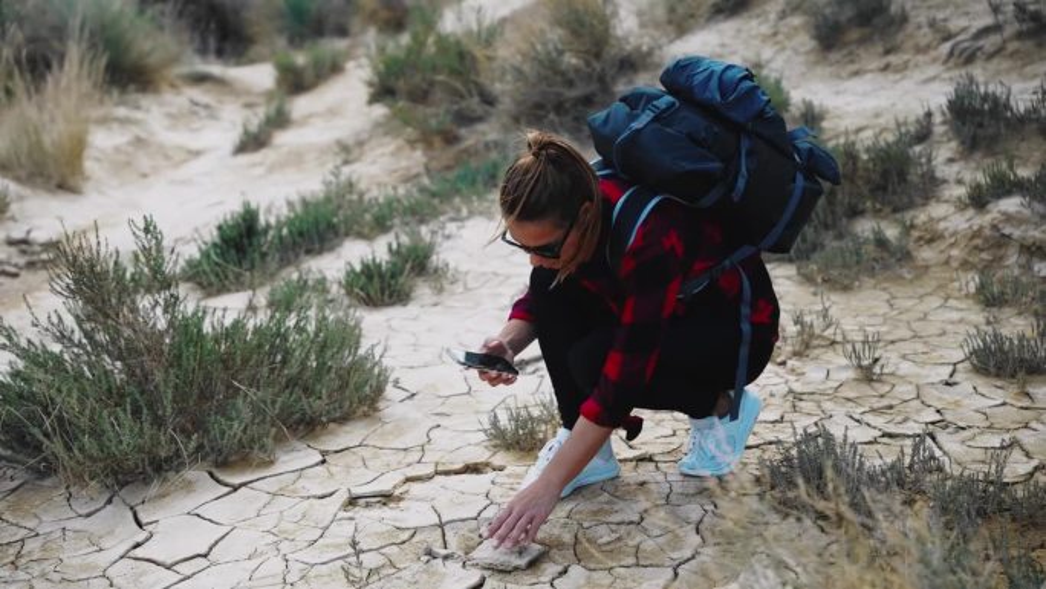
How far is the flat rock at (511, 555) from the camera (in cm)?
243.9
